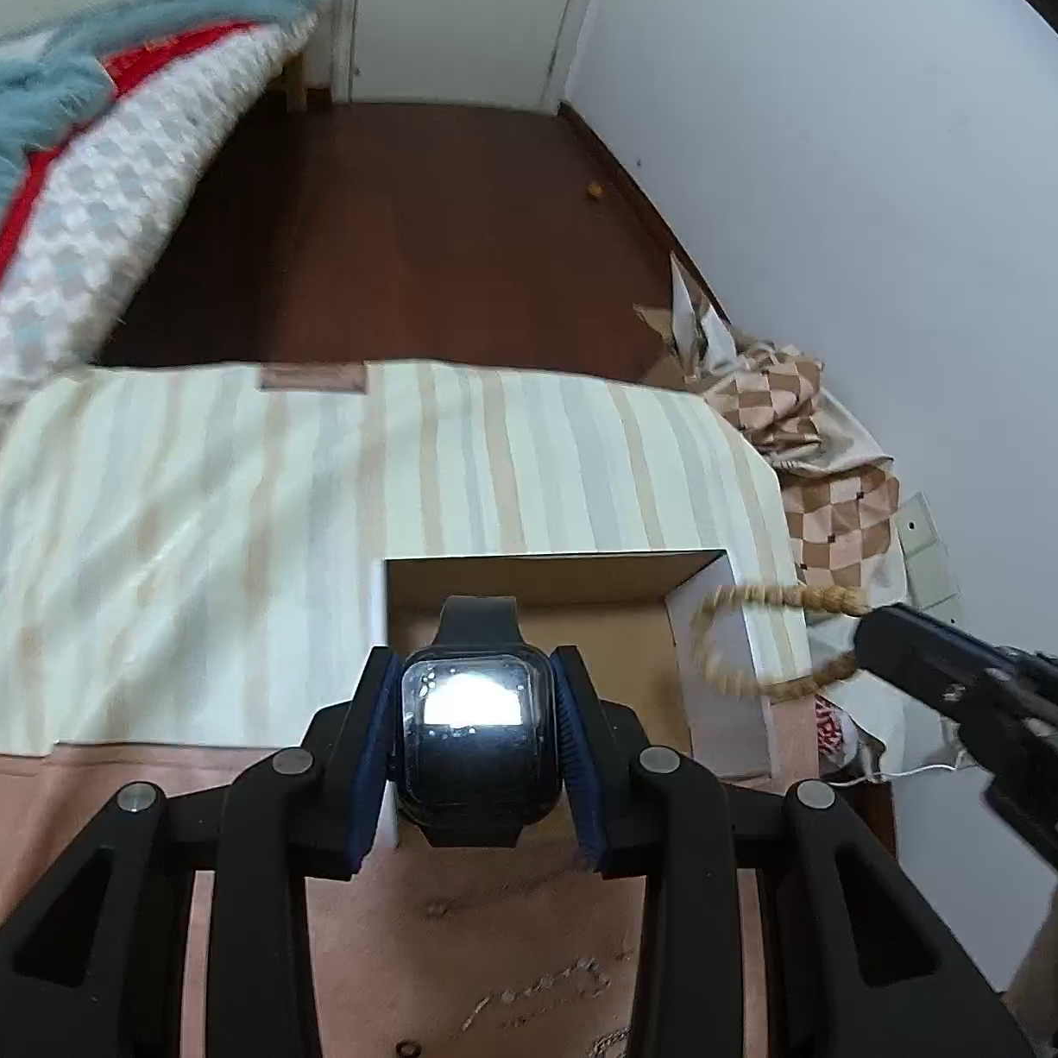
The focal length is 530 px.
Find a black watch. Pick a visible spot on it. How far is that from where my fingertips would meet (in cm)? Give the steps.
Where the fingertips would meet: pixel (470, 659), depth ≈ 13.1 cm
Black watch: pixel (475, 744), depth ≈ 9.8 cm
Ahead = object depth − fingertip depth = 9.8 − 13.1 = -3.3 cm
Right of the fingertips ≈ 0.1 cm
Down from the fingertips ≈ 0.9 cm
Total distance = √(ahead² + right² + down²) = √((-3.3)² + 0.1² + 0.9²) = 3.4 cm
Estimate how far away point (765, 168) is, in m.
0.820
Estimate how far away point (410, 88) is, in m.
1.587
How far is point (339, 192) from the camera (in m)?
1.221
